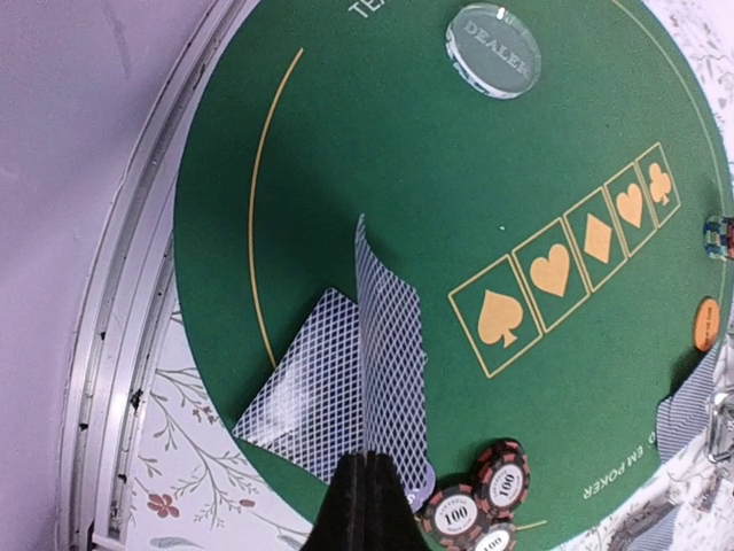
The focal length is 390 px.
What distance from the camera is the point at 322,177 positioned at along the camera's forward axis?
0.178m

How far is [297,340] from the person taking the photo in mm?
172

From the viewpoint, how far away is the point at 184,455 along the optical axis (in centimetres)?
17.0

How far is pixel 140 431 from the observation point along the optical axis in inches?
6.53

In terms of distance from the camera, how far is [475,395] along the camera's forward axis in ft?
0.667

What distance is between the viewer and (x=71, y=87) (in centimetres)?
11.3

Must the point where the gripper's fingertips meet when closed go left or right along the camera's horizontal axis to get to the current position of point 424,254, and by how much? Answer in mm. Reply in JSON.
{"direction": "right", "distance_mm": 30}

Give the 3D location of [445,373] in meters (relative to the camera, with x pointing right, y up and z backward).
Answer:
(0.043, -0.054, -0.198)

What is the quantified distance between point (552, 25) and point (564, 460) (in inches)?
11.71

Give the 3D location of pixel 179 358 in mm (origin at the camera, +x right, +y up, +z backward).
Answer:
(-88, -42, -169)

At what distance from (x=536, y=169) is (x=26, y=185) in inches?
9.82

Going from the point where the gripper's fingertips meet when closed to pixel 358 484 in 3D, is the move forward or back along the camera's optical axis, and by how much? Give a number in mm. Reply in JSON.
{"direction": "back", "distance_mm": 18}

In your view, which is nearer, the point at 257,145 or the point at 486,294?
the point at 257,145

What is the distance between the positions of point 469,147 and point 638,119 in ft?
0.527

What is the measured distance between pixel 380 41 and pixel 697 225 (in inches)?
11.87

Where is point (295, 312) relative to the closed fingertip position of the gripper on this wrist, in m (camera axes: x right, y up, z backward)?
(-0.032, 0.032, -0.085)

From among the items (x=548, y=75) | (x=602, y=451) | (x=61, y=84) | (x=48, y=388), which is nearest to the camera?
(x=61, y=84)

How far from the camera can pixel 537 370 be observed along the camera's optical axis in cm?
21.3

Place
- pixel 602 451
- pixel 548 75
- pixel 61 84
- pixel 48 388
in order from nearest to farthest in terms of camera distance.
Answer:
pixel 61 84 → pixel 48 388 → pixel 548 75 → pixel 602 451

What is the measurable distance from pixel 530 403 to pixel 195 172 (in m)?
0.223

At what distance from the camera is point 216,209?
0.550 feet

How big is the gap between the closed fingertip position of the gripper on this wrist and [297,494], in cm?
11.6

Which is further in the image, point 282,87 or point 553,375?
point 553,375

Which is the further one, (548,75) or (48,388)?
(548,75)

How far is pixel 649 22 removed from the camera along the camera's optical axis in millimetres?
235

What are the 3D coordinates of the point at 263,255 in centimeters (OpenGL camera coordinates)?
(-4.6, 0.7, -17.4)

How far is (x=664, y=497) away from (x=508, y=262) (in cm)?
34.2
